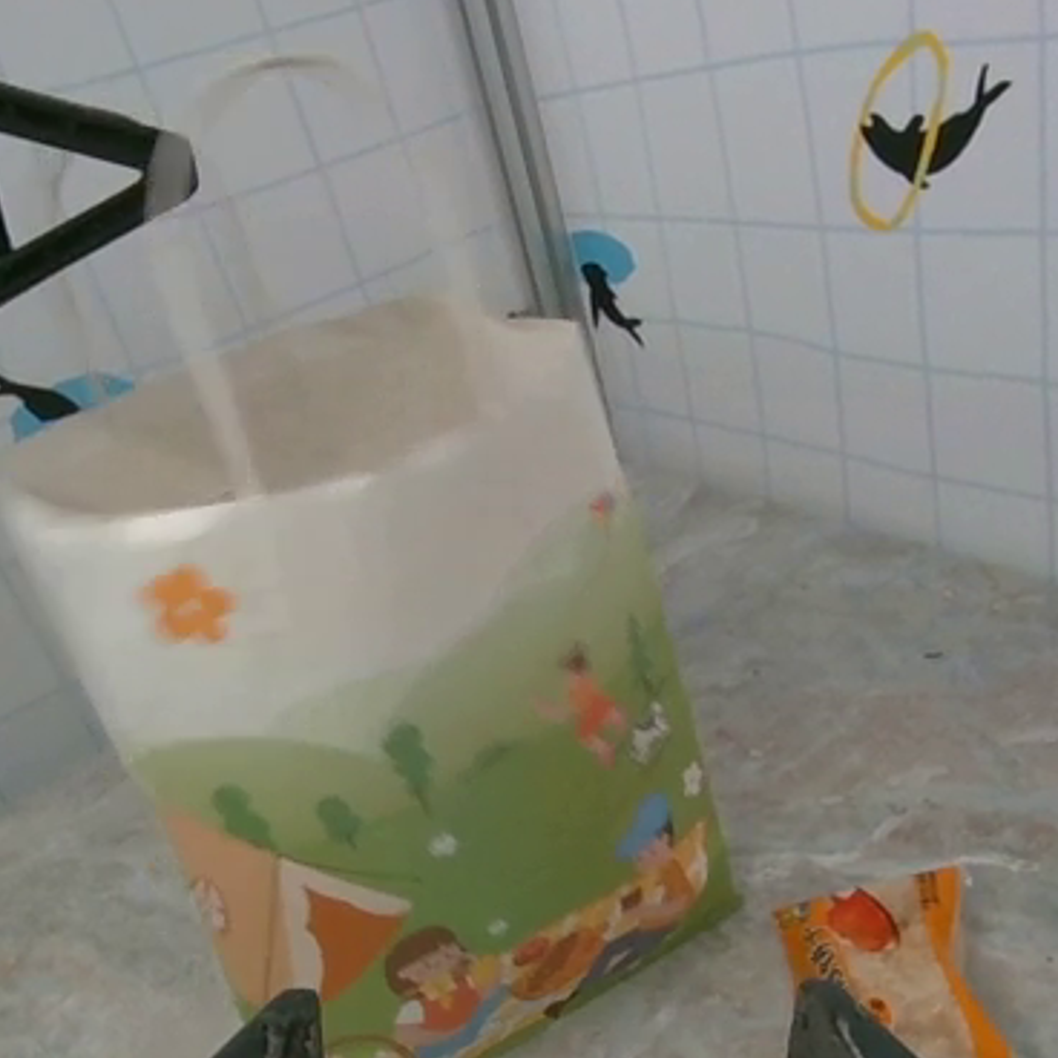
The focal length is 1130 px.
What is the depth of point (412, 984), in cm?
39.0
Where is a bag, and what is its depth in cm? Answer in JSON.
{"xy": [380, 691], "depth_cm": 32.4}
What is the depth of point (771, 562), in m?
0.730
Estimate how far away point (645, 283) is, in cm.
82.8
